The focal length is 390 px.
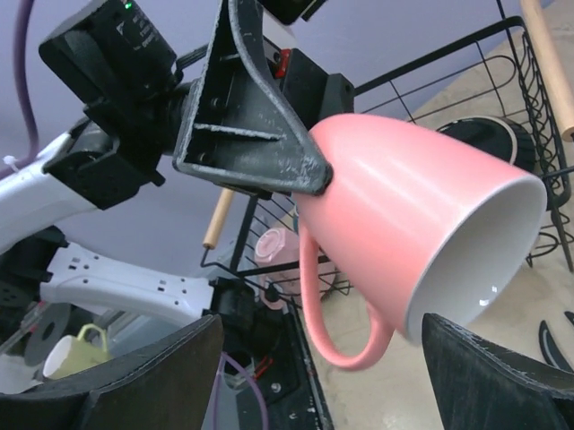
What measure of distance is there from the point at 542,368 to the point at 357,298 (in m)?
0.517

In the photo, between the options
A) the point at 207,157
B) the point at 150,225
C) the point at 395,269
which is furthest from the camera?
the point at 150,225

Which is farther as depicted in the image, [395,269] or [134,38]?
[134,38]

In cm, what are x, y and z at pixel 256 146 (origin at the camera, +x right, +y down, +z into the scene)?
(-1.5, -3.4, 19.4)

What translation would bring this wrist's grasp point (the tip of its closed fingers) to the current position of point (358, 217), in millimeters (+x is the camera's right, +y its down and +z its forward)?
(16, -37, 5)

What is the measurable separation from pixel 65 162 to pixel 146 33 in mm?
123

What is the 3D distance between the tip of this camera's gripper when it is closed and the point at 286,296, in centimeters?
50.1

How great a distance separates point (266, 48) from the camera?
0.809 ft

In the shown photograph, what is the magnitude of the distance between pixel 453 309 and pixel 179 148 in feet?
0.504

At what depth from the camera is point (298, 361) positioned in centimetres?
57.9

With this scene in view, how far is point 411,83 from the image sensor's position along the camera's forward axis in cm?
73.0

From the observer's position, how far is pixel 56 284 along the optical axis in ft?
1.569

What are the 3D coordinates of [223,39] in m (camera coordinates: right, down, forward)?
(-0.032, -0.091, 0.206)

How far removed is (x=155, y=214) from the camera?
80.9cm

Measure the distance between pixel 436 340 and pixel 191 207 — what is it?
2.443ft

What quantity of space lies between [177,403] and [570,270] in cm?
46.6

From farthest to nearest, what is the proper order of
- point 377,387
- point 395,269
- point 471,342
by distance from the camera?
point 377,387 → point 395,269 → point 471,342

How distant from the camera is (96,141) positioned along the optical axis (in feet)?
1.005

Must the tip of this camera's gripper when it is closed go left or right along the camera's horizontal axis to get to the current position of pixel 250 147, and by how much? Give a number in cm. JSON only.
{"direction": "left", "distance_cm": 3.0}

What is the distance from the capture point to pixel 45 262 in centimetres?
48.5

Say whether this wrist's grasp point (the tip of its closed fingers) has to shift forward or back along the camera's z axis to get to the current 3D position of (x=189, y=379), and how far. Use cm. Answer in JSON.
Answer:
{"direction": "back", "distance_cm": 4.4}

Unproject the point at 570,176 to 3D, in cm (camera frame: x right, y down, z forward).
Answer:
(36.6, -5.1, 46.6)

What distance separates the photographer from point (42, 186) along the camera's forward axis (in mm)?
346

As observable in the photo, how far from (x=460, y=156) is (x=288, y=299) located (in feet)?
1.743

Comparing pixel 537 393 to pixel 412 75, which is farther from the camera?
pixel 412 75

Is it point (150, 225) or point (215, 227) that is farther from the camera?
point (150, 225)

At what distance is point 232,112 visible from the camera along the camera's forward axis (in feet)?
0.684
